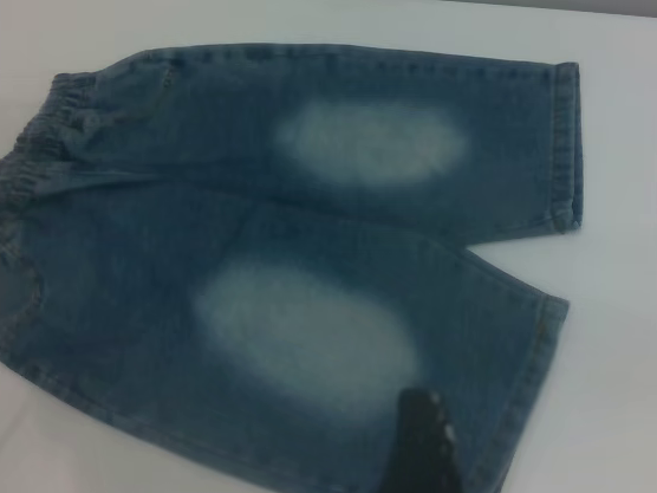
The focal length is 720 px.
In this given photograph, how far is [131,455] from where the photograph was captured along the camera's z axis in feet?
1.716

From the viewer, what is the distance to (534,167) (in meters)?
0.603

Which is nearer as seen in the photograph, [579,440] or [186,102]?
[579,440]

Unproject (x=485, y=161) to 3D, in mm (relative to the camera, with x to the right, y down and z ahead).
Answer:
(134, -73, 615)

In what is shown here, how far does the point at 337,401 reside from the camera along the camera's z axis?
0.516 metres

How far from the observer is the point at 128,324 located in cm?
58.1

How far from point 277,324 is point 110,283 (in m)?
0.153

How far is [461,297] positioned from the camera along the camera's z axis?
544 mm

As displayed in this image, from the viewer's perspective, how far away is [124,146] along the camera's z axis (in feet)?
2.285

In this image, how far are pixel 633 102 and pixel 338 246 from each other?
0.947 feet

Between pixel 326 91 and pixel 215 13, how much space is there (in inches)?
7.24

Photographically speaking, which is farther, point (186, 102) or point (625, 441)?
point (186, 102)

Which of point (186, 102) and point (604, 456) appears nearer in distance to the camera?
point (604, 456)

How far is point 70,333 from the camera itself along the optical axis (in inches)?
23.01

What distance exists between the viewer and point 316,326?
1.807 feet

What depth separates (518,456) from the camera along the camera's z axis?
0.481m

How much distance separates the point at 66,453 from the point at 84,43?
460 mm

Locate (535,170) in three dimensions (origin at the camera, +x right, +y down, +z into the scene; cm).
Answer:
(17.3, -6.3, 60.1)

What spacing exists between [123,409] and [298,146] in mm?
275

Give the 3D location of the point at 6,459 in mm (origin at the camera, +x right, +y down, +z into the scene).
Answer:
(-238, 158, 539)

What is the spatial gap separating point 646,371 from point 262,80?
0.436m
